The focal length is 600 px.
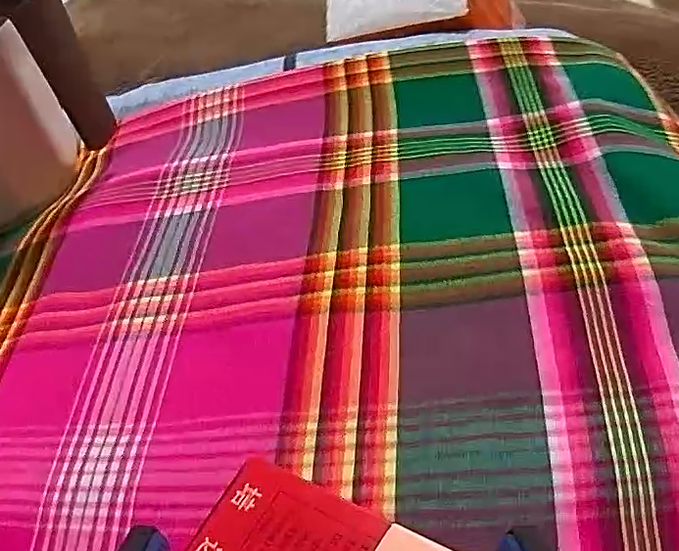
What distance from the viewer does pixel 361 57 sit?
0.275 meters

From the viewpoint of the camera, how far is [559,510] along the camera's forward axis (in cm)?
11.9

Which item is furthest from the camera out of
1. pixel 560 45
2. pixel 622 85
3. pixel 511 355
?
pixel 560 45

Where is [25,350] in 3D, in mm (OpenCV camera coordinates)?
(-113, 23, 196)

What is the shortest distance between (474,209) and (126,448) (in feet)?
0.432

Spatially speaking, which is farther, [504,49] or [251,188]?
[504,49]

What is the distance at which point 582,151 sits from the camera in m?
0.207

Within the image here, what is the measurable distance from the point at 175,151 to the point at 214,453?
0.163 meters

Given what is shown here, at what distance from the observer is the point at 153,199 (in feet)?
0.802

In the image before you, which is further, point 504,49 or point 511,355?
point 504,49

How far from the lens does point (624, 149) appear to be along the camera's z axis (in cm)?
20.2

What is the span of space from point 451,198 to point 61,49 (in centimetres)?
16.5

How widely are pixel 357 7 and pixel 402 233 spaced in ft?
0.651

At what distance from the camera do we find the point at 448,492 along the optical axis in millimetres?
128

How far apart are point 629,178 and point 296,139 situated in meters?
0.133

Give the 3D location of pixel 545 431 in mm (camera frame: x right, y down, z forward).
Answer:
(49, 35, 134)

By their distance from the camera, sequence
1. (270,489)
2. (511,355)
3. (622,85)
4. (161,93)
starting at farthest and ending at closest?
1. (161,93)
2. (622,85)
3. (511,355)
4. (270,489)

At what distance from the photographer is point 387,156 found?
23.0 cm

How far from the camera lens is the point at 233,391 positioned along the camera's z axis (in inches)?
6.43

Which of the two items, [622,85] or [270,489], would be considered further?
[622,85]

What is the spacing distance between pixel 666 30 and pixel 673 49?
0.030 meters

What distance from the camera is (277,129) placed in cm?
26.0

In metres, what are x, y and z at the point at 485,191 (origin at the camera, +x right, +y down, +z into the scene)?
(0.050, -0.030, 0.204)
